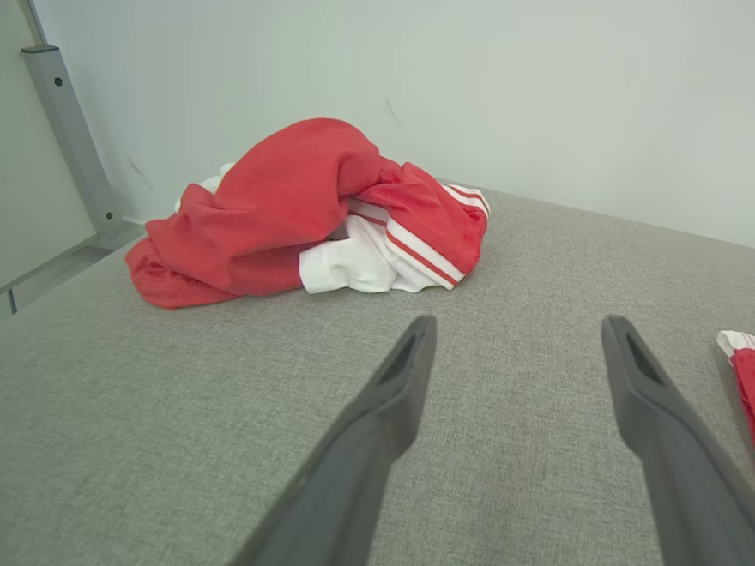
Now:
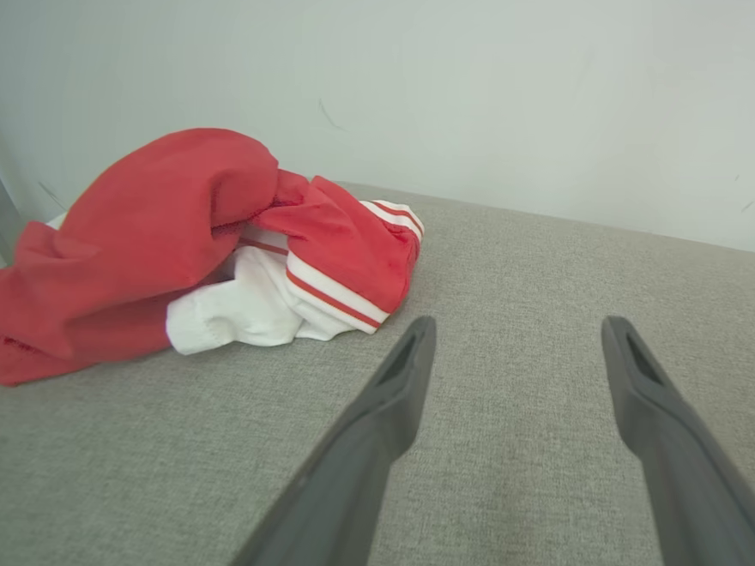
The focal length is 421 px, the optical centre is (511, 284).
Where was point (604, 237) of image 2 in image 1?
[639, 230]
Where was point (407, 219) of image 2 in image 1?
[478, 200]
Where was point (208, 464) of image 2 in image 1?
[335, 371]
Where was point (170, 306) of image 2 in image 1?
[302, 254]
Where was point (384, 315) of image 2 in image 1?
[461, 275]
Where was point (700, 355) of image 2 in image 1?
[720, 328]
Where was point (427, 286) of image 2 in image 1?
[490, 258]
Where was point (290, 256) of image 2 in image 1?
[391, 223]
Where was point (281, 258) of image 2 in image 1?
[380, 226]
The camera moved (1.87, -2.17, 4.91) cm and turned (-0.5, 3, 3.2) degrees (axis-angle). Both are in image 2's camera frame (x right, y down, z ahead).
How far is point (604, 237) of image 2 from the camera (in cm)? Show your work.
Match in image 1: (639, 230)
Lens distortion: small
With the camera's turn undone = (639, 230) rotated by (0.5, -3, -3.2) degrees = (612, 221)
Parallax in y = 221 − 237 = -16 px
Pixels from centre = 221 − 284 = -63 px
Depth = (focal length × move down − pixels from centre × move ahead) ÷ parallax = (421 × (-2.17) − (-63) × 4.91) ÷ (-16) = (-913.57 − (-309.33)) ÷ (-16) = -604.24 ÷ (-16) = 37.8 cm
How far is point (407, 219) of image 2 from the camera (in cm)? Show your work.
Match in image 1: (478, 200)
Lens distortion: small
With the camera's turn undone = (478, 200) rotated by (0.5, -3, -3.2) degrees = (451, 198)
Parallax in x = 451 − 407 = 44 px
Pixels from centre = 451 − 511 = -60 px
Depth = (focal length × move right − pixels from centre × move ahead) ÷ parallax = (421 × 1.87 − (-60) × 4.91) ÷ 44 = (787.27 − (-294.6)) ÷ 44 = 1081.87 ÷ 44 = 24.6 cm
